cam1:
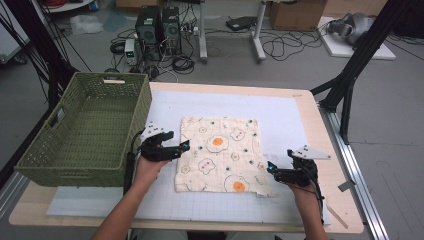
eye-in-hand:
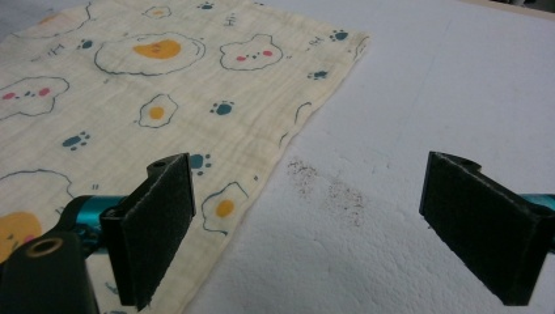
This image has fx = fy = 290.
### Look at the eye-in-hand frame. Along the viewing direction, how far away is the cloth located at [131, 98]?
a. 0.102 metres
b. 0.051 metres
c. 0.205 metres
c.

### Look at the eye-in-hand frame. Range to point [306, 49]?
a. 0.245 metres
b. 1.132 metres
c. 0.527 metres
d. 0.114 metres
a.

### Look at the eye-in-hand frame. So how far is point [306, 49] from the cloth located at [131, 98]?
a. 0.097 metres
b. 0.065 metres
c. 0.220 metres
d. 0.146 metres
d.

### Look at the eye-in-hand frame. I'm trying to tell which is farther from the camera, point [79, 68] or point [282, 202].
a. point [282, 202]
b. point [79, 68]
b.

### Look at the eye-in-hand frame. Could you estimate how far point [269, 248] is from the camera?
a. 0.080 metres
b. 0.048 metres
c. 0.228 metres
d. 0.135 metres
d.

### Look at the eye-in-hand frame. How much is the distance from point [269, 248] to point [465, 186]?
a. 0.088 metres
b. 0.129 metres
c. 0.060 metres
a.

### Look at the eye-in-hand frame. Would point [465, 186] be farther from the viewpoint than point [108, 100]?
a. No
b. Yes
a.

